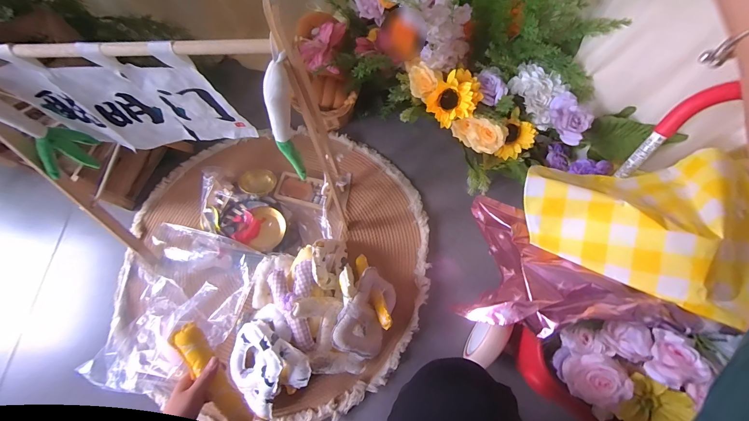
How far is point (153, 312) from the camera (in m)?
0.716
